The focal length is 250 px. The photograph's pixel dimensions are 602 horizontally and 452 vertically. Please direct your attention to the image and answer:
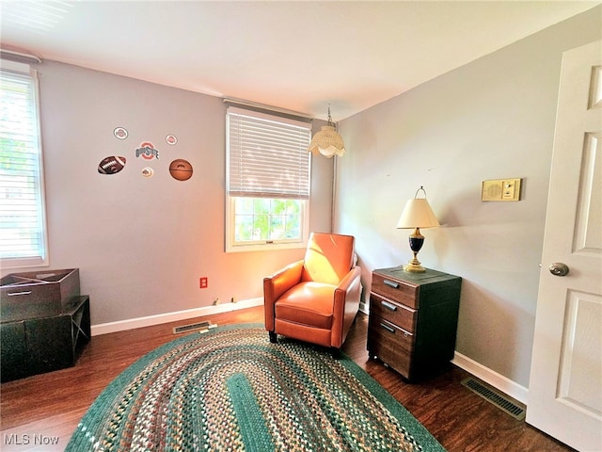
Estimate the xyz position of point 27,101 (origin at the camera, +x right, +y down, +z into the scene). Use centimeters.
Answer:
(-214, -98, 194)

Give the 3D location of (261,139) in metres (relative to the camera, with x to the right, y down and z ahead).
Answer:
(-0.46, -0.98, 2.82)

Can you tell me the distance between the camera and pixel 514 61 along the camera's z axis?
1641mm

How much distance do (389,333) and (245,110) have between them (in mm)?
2560

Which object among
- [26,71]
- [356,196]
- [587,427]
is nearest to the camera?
[587,427]

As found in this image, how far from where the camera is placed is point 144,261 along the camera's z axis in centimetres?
241

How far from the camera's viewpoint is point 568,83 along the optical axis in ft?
4.10

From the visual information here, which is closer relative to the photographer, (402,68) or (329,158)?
(402,68)

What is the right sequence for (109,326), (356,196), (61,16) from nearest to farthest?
1. (61,16)
2. (109,326)
3. (356,196)

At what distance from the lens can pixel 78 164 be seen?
2127mm

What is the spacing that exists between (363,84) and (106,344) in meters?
3.24

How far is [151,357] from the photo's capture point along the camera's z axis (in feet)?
6.36

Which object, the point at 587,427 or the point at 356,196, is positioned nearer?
the point at 587,427

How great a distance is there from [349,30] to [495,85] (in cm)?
110

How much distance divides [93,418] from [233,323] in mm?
1258

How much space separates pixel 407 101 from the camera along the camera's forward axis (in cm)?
235

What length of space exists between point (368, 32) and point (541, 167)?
1.37m

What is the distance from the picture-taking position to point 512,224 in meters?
1.66

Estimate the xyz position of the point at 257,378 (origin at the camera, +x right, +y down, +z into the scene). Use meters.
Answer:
(-0.30, 1.05, 1.71)

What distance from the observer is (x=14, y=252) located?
1.96 m

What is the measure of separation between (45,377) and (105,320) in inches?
23.4

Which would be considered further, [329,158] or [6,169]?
[329,158]

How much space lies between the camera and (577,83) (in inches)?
48.2
